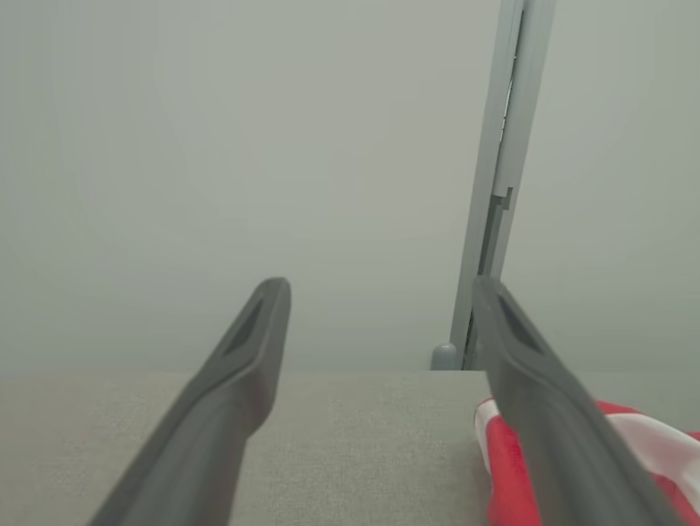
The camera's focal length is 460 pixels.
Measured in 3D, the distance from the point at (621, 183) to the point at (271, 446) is 62.6 centimeters.
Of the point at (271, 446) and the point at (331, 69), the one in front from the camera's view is the point at (271, 446).
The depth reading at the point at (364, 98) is 60.1 centimeters.
